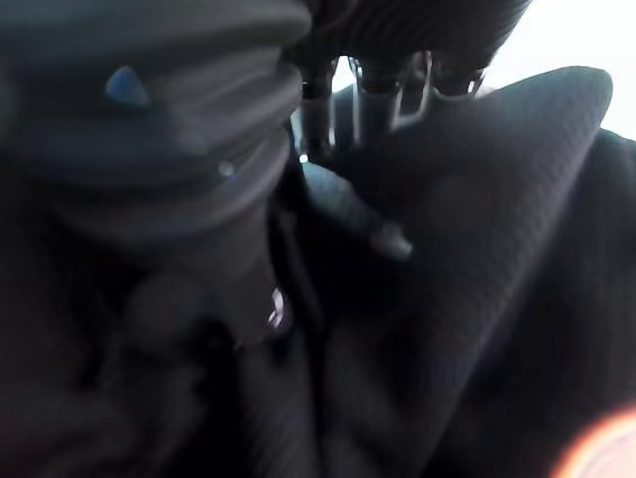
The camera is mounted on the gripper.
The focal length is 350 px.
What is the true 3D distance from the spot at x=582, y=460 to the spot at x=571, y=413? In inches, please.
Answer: 0.4 in.
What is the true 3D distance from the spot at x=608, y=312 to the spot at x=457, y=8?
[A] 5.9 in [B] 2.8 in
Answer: B
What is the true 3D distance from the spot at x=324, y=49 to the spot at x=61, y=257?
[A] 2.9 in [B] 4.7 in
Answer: A
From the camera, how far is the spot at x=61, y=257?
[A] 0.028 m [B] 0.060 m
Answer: B
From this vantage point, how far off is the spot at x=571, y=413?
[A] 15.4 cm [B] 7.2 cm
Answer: B
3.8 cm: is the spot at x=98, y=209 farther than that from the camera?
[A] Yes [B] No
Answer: A
